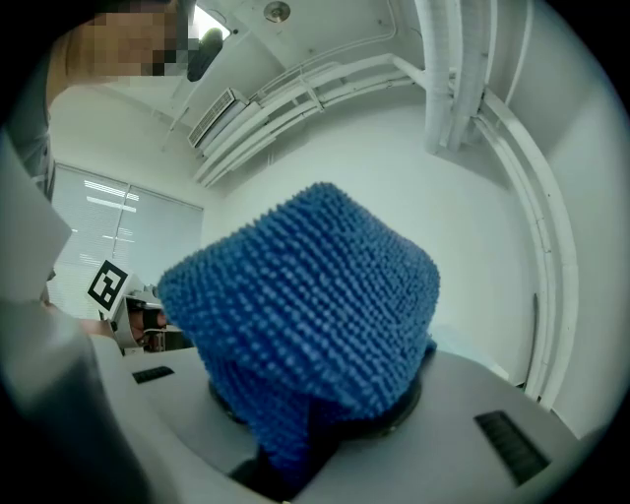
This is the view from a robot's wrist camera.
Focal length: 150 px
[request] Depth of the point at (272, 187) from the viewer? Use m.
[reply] approx. 1.58m
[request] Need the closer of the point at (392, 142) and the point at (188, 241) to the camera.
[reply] the point at (392, 142)
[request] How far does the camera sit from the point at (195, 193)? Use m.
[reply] approx. 1.71m
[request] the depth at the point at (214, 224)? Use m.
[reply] approx. 1.93m
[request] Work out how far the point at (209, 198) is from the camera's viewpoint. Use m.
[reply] approx. 1.91m
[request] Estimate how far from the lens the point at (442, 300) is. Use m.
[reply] approx. 0.75m
